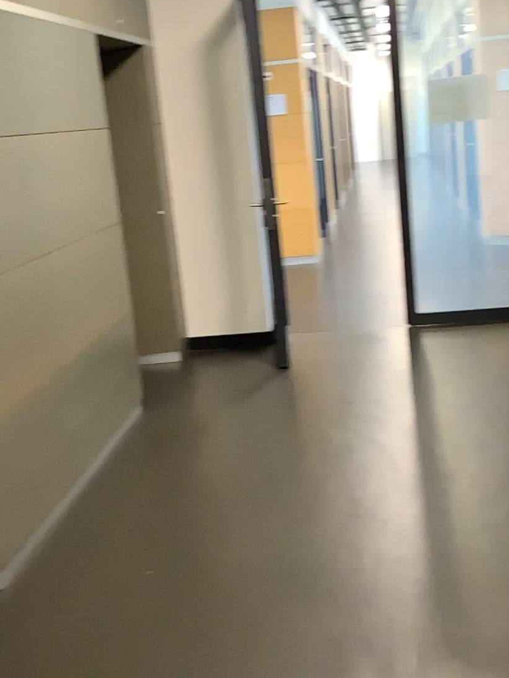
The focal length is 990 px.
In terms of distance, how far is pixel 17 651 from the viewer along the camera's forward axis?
124 inches

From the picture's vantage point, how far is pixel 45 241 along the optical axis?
440 cm

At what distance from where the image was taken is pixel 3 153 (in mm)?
3981

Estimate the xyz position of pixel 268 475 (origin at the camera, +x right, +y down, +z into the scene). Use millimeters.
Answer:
(64, 605, 4434)

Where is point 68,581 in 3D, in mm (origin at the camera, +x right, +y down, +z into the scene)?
(-669, 874, 3601)

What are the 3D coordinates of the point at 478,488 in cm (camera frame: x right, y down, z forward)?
(91, 61, 403)

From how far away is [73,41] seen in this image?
4.87 m

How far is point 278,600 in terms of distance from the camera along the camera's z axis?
3.28 metres

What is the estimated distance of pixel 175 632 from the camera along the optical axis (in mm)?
3149

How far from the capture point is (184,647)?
3.06 metres

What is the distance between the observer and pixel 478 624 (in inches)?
118

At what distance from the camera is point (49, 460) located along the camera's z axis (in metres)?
4.25
